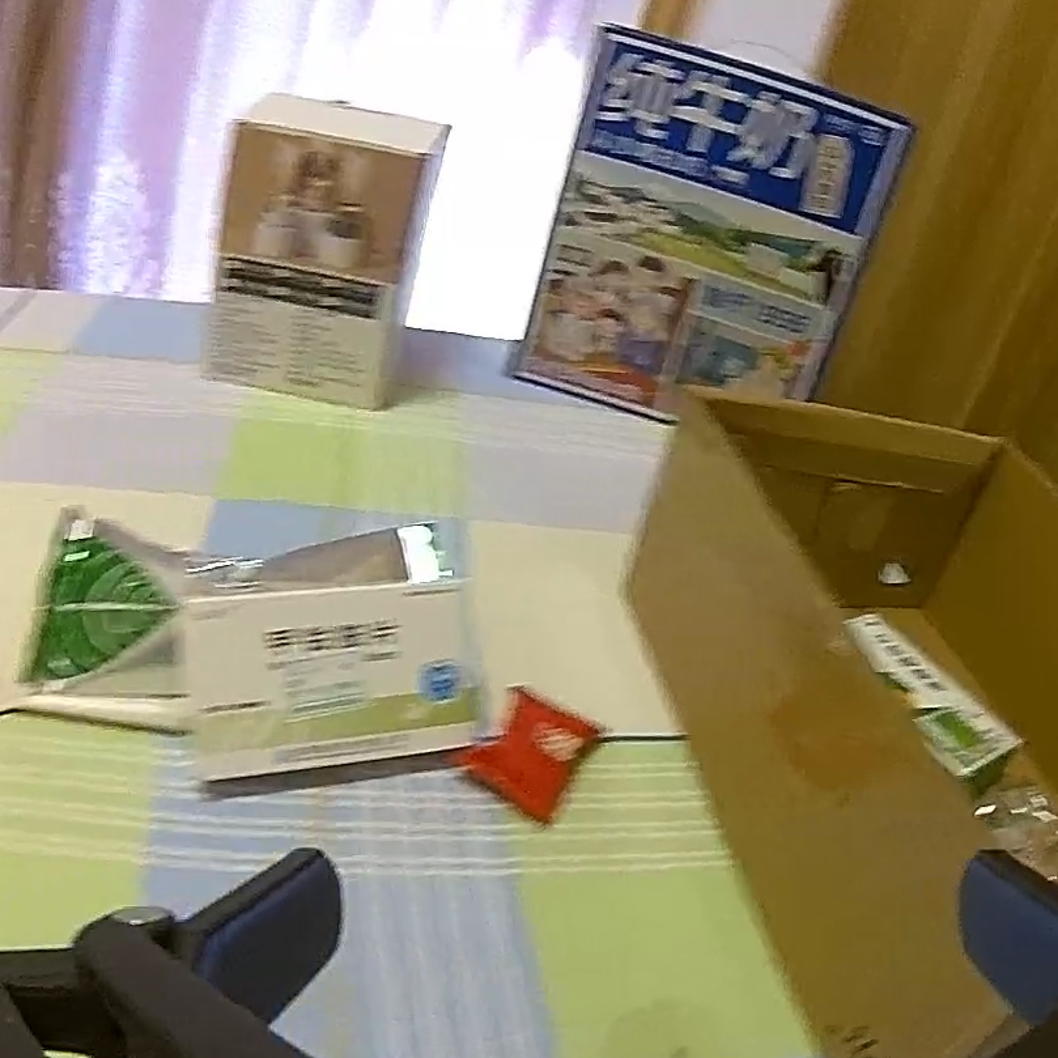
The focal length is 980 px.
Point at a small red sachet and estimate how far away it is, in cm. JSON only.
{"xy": [532, 752], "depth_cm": 40.3}
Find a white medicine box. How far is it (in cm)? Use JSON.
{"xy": [338, 692], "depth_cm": 36.8}
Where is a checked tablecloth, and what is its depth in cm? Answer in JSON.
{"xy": [16, 443], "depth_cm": 47.6}
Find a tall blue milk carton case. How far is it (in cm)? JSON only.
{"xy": [723, 224], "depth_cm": 63.1}
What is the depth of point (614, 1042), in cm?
31.7
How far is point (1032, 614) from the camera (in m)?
0.519
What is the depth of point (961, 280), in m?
0.859
